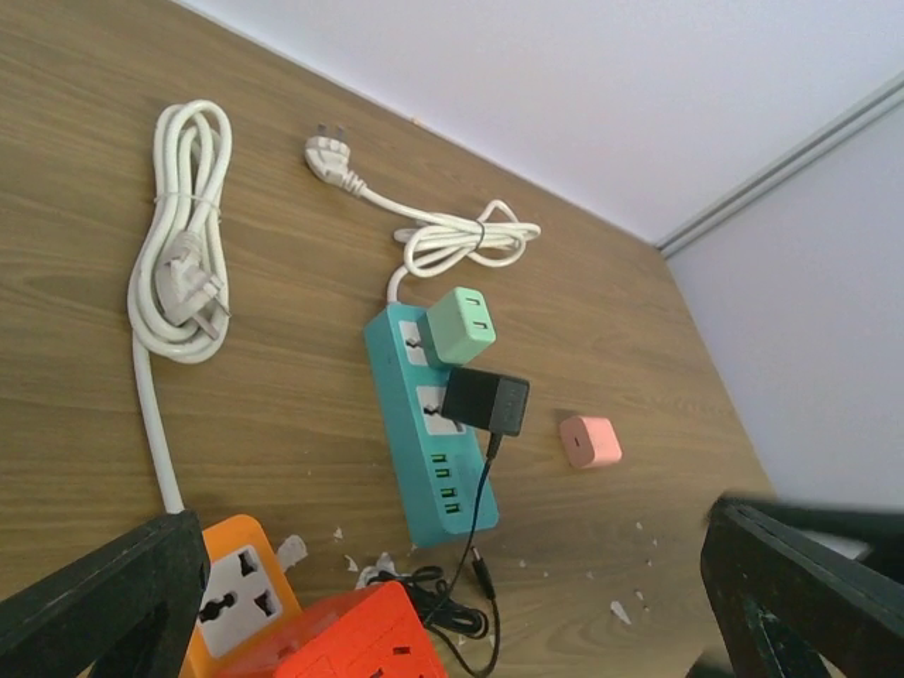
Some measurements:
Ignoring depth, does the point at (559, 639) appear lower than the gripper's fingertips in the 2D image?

yep

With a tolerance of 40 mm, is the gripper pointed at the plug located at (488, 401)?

nope

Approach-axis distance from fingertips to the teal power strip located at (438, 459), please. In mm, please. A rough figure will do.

208 mm

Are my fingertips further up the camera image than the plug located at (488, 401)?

nope

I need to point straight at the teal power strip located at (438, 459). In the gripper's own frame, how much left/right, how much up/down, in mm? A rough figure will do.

8 mm to the left, 140 mm down

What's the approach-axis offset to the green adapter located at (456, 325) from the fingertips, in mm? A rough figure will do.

254 mm

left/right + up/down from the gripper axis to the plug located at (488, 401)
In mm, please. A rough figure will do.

21 mm to the right, 98 mm down

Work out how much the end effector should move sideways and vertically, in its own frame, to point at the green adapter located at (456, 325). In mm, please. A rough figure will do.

3 mm to the right, 70 mm down

